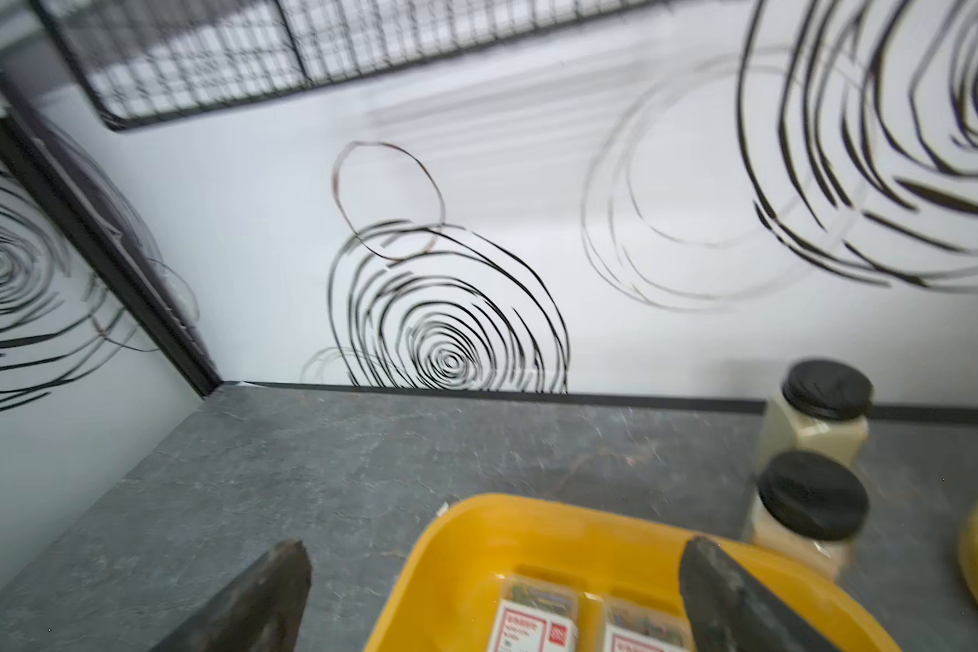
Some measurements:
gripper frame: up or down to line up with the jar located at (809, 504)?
down
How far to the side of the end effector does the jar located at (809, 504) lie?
right by 15.3 cm
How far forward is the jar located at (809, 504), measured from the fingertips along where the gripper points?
approx. 7.1 cm
